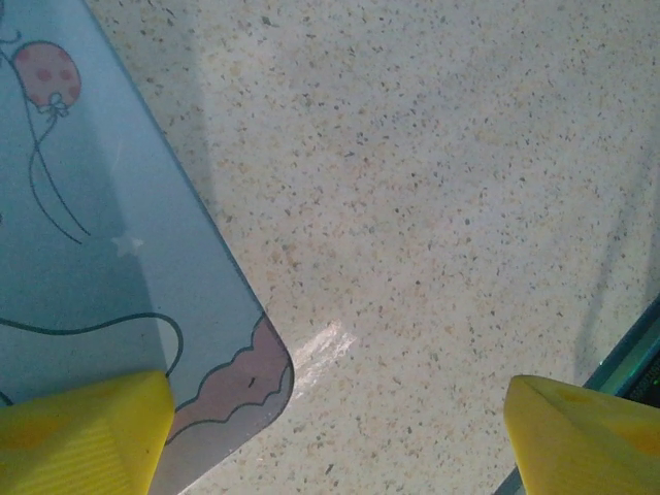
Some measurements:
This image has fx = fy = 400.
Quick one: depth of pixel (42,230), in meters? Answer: 0.081 meters
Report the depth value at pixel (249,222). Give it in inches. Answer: 6.9 inches
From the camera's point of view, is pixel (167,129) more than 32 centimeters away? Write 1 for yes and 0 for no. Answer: 0
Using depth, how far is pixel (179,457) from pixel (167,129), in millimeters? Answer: 120 millimeters
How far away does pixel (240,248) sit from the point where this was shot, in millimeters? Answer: 174 millimeters
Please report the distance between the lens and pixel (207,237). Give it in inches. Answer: 3.8 inches
